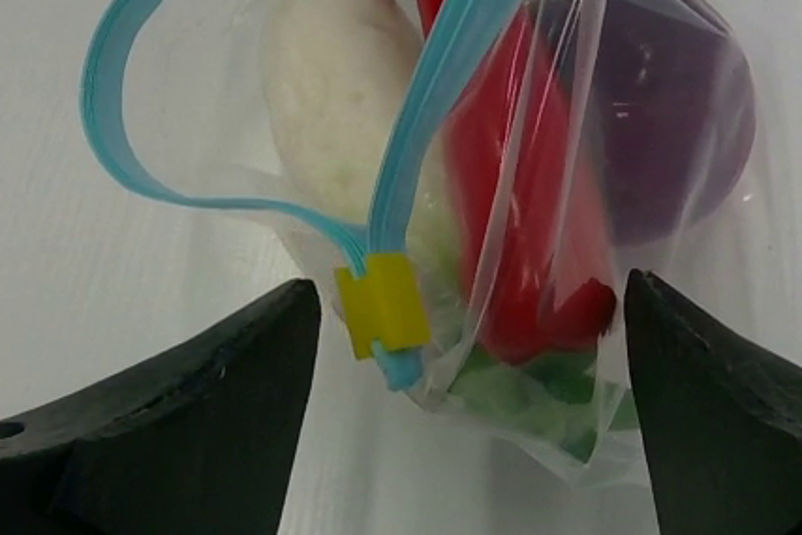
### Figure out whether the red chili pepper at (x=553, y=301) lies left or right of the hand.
Right.

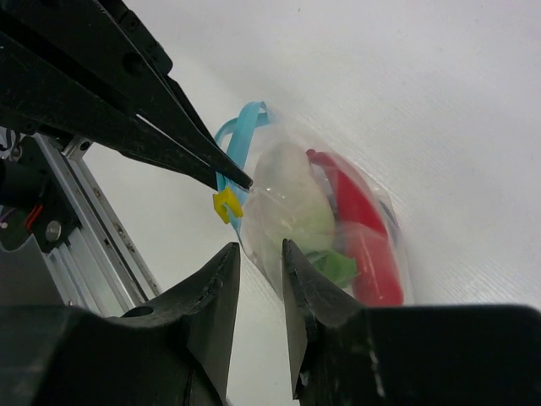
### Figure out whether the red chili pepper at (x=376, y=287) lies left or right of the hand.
Right.

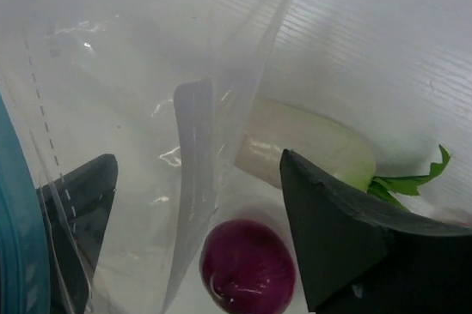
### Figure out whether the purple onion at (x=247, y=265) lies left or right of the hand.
Right.

